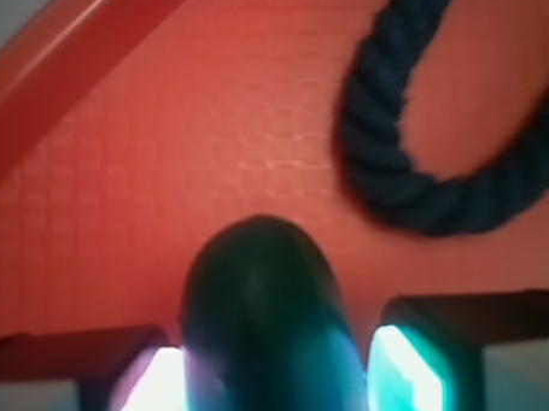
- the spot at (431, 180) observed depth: 4.2 inches.
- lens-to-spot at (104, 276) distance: 4.3 inches.
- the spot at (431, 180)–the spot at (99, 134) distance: 3.7 inches.
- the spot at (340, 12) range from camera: 4.6 inches.
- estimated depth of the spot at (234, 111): 4.5 inches.
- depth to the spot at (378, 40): 4.3 inches.
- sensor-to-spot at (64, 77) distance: 4.2 inches.
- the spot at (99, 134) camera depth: 4.4 inches.
